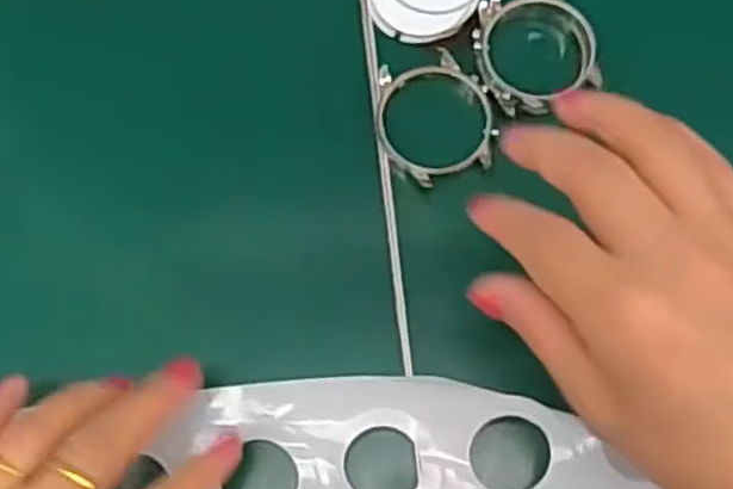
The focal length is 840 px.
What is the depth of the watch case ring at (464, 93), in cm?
33.5
